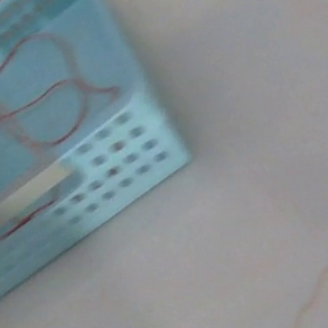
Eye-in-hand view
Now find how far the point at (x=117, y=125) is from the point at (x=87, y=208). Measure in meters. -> 0.070 meters.
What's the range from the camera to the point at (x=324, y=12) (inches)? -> 14.2 inches.
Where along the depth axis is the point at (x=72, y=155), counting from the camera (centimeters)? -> 29.7 centimeters.
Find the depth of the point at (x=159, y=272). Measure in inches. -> 12.6 inches.
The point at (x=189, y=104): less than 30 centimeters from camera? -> No.
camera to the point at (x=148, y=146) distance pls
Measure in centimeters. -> 32.1 centimeters.
